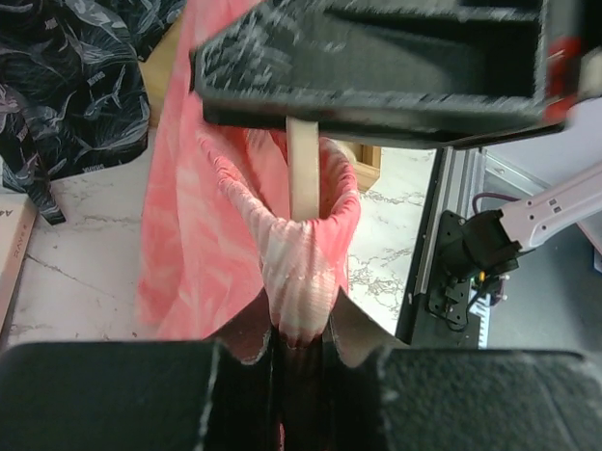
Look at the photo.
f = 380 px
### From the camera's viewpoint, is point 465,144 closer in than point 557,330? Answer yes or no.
yes

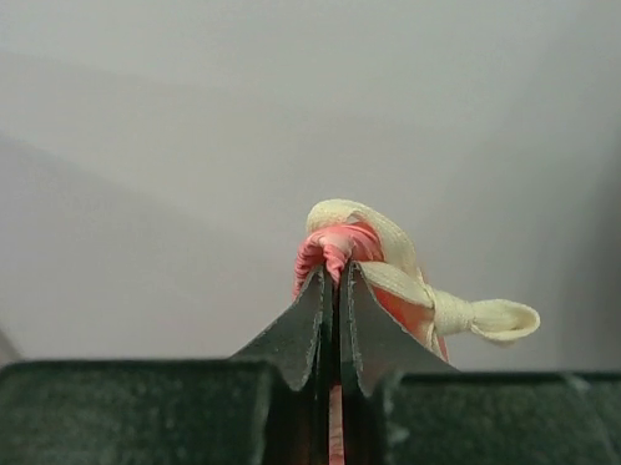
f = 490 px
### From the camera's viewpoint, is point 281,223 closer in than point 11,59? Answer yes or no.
no

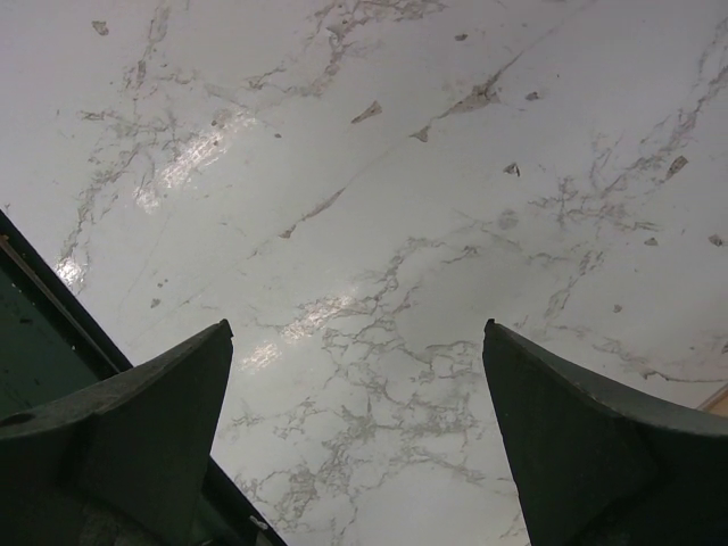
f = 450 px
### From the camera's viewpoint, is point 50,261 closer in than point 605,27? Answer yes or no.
no

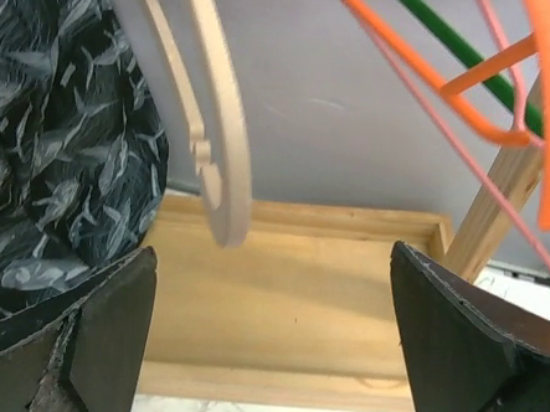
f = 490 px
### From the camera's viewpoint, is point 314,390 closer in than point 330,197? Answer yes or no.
yes

